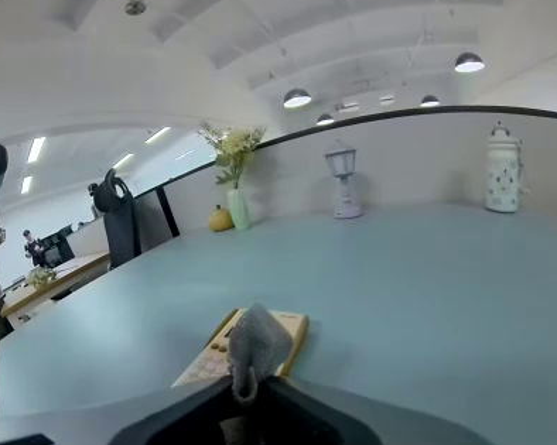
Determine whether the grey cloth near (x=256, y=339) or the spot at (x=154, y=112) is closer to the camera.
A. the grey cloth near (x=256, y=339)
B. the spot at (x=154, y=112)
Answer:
A
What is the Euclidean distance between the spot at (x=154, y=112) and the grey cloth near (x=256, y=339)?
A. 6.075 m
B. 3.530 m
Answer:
B
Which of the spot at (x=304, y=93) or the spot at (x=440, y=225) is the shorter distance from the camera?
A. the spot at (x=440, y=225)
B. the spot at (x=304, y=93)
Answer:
A
